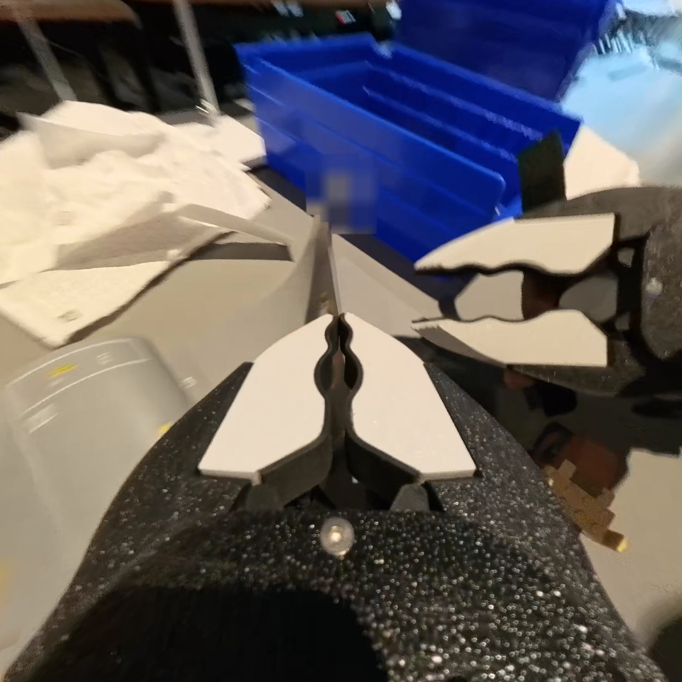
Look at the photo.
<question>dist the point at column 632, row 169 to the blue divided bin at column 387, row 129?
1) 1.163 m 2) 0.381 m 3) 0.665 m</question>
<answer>2)</answer>
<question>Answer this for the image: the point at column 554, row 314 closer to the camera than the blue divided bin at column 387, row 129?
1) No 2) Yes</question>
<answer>2)</answer>
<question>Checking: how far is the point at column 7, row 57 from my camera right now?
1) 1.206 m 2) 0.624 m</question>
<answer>1)</answer>
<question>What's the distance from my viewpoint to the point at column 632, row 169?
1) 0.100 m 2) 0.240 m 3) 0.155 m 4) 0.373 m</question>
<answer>4)</answer>
